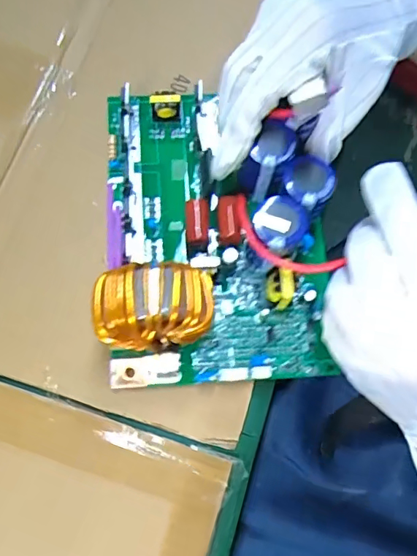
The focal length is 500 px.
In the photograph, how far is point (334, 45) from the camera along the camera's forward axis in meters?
0.260

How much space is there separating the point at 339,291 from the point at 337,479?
0.193 m

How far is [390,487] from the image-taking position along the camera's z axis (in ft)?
1.276

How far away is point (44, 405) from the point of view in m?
0.294

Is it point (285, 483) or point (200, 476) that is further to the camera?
point (285, 483)

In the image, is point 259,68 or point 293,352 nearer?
point 259,68

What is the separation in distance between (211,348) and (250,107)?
0.140m

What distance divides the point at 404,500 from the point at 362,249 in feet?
0.829

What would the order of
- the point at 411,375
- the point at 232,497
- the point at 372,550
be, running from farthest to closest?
1. the point at 372,550
2. the point at 232,497
3. the point at 411,375

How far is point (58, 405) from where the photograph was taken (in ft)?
0.966

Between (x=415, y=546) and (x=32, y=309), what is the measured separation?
33.0cm

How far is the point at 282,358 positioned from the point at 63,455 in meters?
0.140

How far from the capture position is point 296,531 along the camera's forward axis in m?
0.371

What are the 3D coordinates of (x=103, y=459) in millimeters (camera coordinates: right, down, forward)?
(-61, 105, 289)

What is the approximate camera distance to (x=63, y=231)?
322 mm

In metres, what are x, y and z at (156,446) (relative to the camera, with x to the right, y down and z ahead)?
(-0.030, 0.099, 0.291)

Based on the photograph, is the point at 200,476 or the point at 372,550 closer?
the point at 200,476

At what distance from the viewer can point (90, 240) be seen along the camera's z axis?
323mm

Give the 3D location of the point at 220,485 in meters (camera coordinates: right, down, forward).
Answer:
(0.007, 0.121, 0.288)

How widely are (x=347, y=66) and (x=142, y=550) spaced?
1.123 feet

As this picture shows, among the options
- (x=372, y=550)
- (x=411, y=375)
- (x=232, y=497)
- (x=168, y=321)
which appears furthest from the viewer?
(x=372, y=550)

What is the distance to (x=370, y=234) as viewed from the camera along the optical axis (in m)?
0.240

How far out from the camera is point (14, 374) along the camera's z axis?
30.1 centimetres
